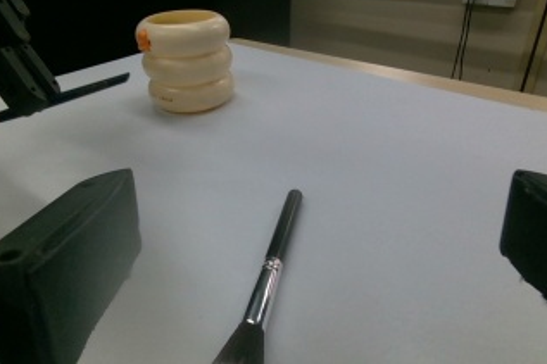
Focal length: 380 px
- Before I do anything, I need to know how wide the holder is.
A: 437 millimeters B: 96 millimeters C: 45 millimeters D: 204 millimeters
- B
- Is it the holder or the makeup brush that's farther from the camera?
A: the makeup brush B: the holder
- B
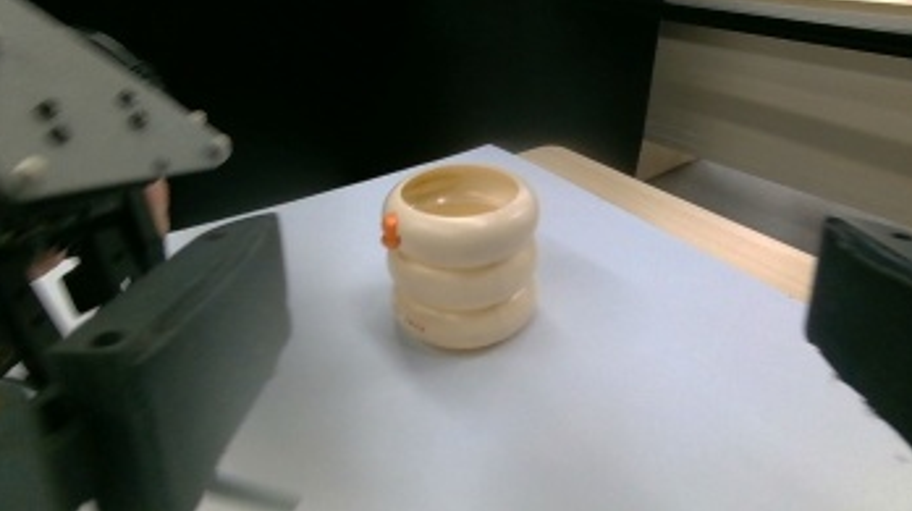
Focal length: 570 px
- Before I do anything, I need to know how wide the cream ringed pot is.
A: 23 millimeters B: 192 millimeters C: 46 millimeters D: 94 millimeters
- D
